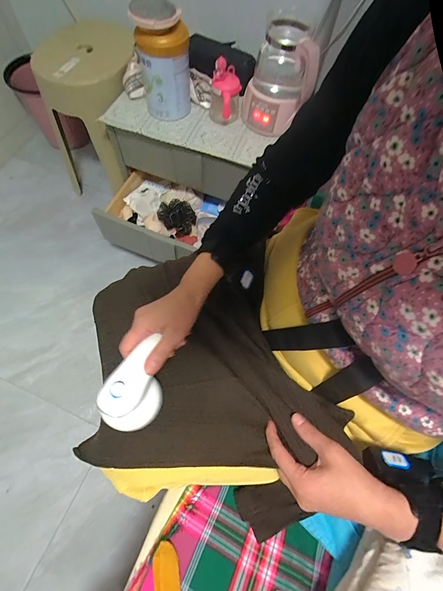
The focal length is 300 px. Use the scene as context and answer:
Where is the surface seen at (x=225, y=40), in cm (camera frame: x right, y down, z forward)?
(1.2, -68.9, 80.7)

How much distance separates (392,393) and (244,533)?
1.010ft

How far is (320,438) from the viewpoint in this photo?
0.339m

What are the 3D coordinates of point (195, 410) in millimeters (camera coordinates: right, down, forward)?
(-34, 152, 394)

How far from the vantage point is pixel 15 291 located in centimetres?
116.1

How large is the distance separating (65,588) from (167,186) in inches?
48.18

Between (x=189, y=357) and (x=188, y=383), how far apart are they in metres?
0.034

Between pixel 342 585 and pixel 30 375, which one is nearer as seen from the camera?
pixel 342 585

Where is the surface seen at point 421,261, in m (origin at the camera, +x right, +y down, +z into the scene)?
(0.144, -0.024, 0.215)

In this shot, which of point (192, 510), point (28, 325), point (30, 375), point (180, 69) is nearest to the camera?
point (192, 510)

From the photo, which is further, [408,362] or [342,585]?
[342,585]

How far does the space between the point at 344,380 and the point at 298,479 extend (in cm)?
11.7

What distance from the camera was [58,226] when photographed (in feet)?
4.134

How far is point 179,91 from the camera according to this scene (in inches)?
30.67

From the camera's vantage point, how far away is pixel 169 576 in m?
0.406

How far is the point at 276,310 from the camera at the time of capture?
0.419 metres

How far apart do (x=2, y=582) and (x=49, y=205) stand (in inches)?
48.93

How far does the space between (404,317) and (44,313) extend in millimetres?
1211

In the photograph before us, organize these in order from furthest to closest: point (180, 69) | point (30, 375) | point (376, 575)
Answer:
point (30, 375)
point (180, 69)
point (376, 575)

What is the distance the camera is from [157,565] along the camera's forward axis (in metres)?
0.413

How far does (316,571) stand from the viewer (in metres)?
0.421

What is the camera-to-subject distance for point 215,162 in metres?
0.831

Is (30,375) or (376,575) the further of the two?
(30,375)
